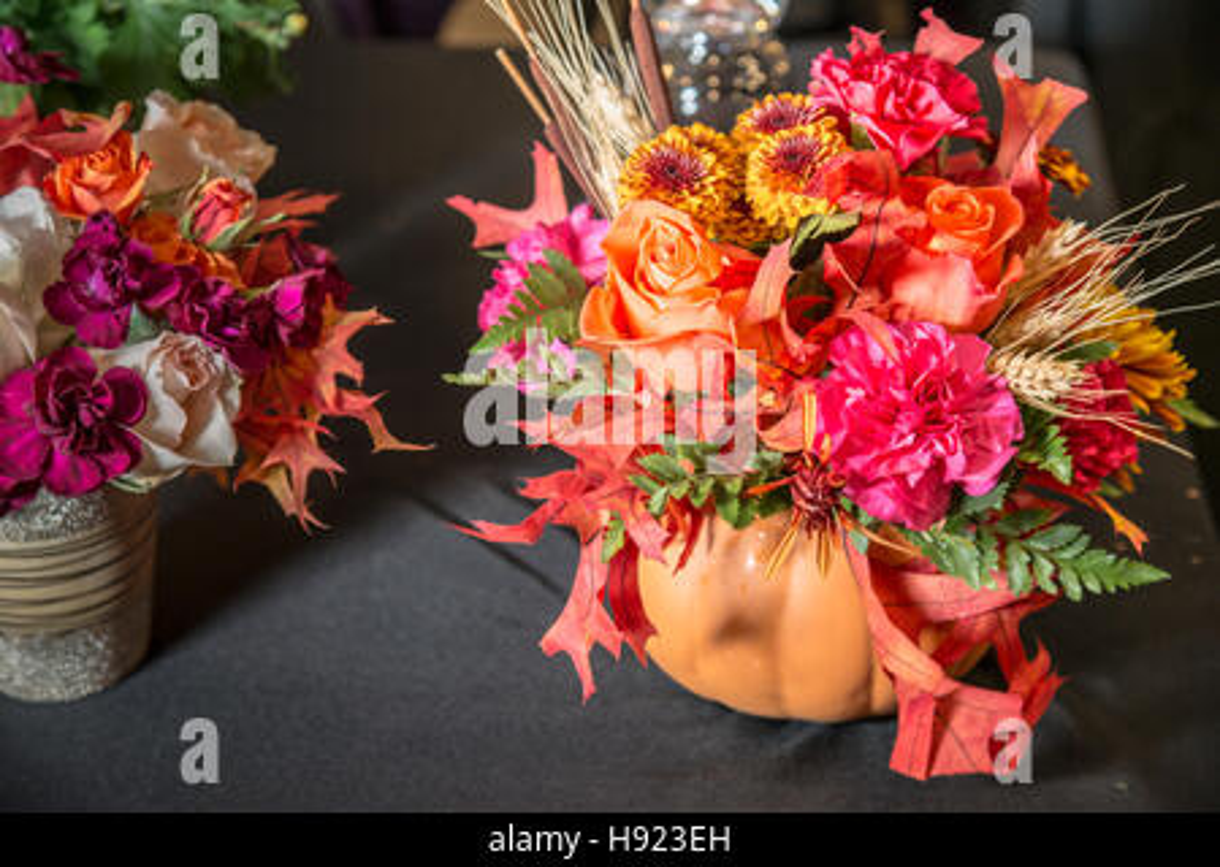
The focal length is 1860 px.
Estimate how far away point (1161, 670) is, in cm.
82.8
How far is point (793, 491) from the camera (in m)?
0.721
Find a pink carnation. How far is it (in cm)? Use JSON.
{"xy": [915, 421], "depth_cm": 66.0}
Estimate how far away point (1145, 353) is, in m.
0.726
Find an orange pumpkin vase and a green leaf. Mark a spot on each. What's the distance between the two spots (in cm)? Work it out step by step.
Orange pumpkin vase: at (765, 627), depth: about 76.4 cm
Green leaf: at (1034, 559), depth: about 70.1 cm
Gap in the image plane: about 10.1 cm
Depth gap = 76.4 - 70.1 = 6.3 cm
Total distance = sqrt(gap in the image plane^2 + depth gap^2) = sqrt(10.1^2 + 6.3^2) = 11.9 cm
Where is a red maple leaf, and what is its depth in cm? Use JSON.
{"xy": [592, 575], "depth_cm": 75.7}
